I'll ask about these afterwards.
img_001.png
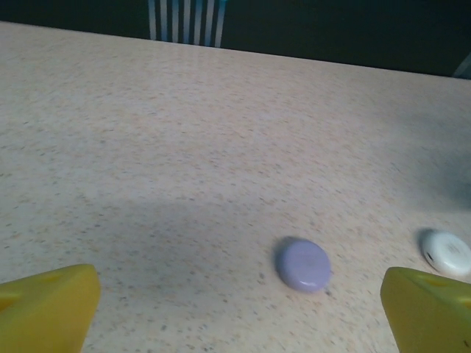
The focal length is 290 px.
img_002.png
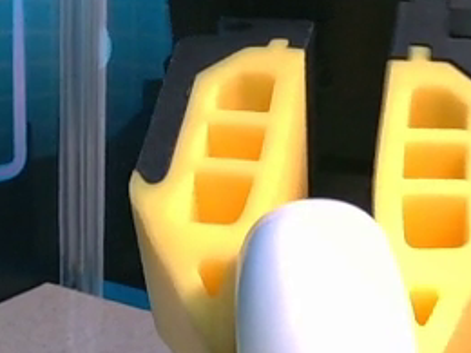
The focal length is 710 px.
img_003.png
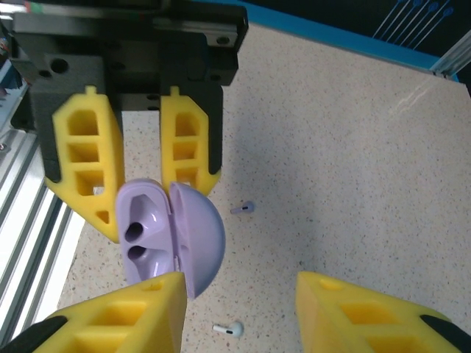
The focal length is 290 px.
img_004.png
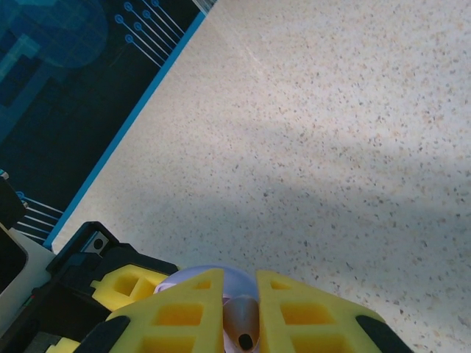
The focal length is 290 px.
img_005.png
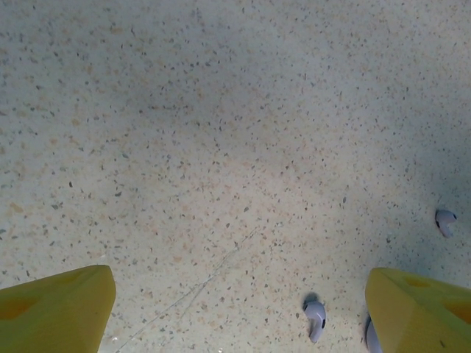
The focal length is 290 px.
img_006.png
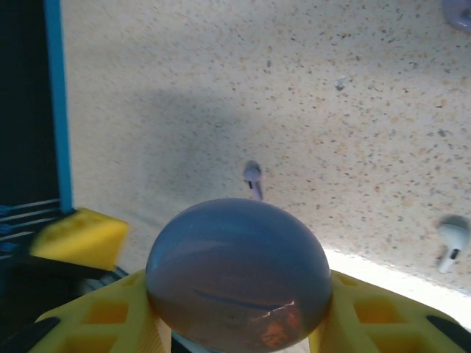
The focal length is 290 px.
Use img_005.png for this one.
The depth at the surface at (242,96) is 22 cm.
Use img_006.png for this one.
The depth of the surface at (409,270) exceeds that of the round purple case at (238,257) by 13 cm.
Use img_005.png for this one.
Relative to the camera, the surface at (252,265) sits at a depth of 22 cm.
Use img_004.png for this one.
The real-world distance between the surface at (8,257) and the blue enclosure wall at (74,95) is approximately 62 cm.
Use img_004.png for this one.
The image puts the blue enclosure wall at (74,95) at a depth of 63 cm.
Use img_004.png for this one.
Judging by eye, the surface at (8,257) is 11 cm from the camera.
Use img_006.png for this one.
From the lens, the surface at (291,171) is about 24 cm away.
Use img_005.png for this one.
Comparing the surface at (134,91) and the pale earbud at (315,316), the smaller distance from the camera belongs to the surface at (134,91).
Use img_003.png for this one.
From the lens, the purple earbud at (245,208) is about 39 cm away.
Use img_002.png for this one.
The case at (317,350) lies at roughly 7 cm from the camera.
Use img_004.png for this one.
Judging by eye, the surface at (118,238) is 44 cm from the camera.
